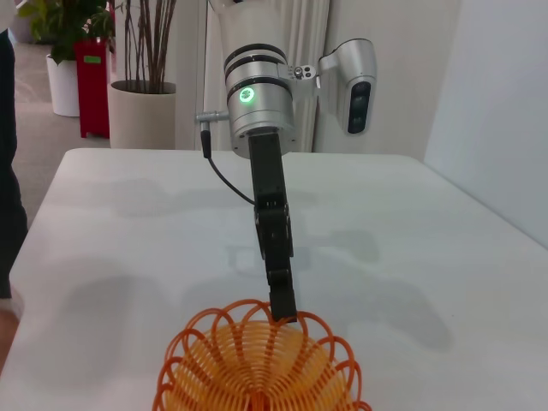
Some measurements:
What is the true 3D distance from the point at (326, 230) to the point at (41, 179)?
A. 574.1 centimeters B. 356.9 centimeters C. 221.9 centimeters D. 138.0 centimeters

C

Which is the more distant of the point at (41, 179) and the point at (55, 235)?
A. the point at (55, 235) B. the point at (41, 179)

B

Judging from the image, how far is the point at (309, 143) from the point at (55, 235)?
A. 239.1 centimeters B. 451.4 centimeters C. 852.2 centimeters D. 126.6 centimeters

D

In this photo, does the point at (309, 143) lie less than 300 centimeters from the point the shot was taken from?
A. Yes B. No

A

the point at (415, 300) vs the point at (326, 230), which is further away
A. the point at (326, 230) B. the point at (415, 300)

A

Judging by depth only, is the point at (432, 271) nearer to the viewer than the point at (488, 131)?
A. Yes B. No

A

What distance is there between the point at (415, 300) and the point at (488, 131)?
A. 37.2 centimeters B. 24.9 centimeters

A

